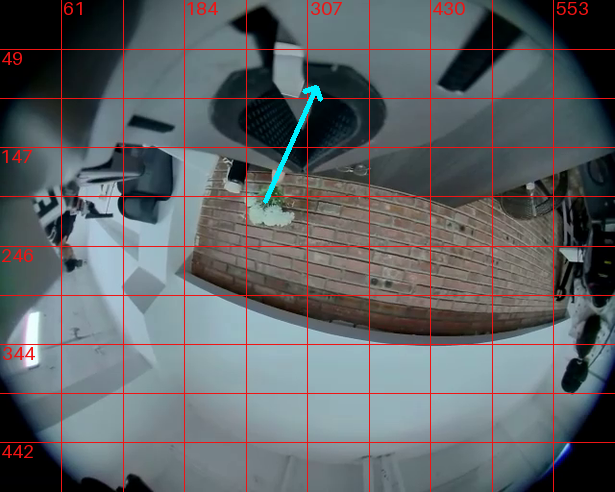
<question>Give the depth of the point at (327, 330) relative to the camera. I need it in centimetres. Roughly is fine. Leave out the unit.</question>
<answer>54</answer>
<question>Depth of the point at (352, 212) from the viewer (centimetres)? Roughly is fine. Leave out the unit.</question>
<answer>64</answer>
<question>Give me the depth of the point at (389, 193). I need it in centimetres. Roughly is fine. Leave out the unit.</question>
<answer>61</answer>
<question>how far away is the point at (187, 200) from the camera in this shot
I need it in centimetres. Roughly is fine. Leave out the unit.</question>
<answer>67</answer>
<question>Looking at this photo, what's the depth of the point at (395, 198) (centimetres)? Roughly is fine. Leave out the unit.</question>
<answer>60</answer>
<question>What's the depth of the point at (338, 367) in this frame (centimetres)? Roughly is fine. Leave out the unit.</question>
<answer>51</answer>
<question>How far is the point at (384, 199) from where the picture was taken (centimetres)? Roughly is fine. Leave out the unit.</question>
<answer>61</answer>
